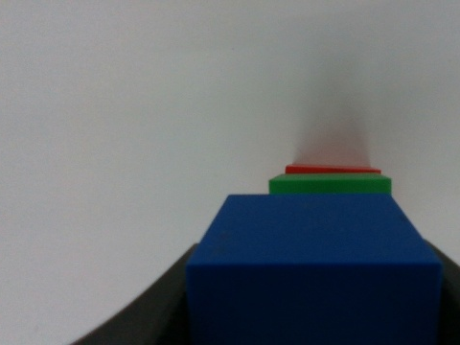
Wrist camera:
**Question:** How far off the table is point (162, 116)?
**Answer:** 0.0 cm

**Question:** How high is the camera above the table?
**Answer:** 26.9 cm

